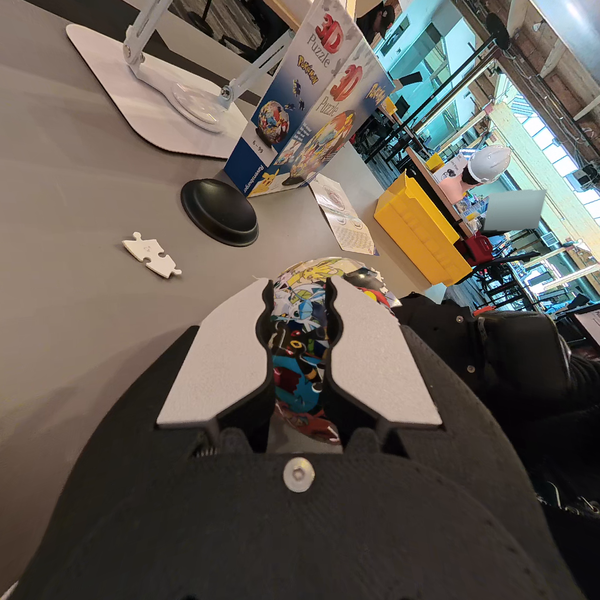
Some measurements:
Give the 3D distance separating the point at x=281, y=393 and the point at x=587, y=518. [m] Straight line: 0.296 metres.
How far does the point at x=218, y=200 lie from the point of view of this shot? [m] About 0.270 metres.
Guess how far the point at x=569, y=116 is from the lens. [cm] That's 475.7 centimetres.
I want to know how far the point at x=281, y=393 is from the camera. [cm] Approximately 13.6 centimetres.
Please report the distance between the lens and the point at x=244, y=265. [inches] I'd say 10.5 inches.
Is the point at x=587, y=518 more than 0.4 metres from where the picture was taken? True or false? False
